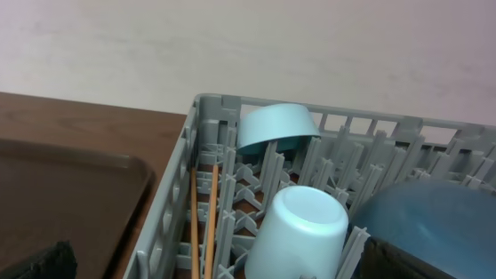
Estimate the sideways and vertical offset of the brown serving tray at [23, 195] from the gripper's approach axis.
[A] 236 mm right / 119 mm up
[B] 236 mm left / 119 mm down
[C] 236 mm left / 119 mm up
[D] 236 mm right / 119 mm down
B
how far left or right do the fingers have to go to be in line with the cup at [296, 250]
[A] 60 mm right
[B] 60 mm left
A
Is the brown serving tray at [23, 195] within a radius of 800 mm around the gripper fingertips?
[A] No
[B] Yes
B
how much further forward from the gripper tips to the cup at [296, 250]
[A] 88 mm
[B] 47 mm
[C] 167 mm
A
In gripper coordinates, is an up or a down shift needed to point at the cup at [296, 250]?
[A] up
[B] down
B
